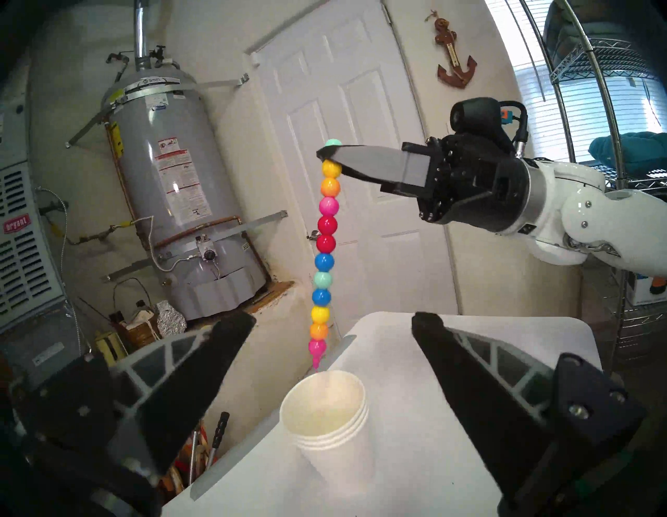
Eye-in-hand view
From where this photo was taken, how far away is the spot at (122, 155), in metres? Answer: ~1.18 metres.
camera to the spot at (289, 193) distance pls
[metres] Answer: ~1.55 metres.
What depth does the camera see the spot at (85, 314) at, in metres? Answer: ~1.21 metres.
depth of the spot at (177, 180)
[metres] Answer: ~1.27 metres.
The spot at (289, 193) and the spot at (172, 294): distance, in metres? Answer: ~0.91 metres.
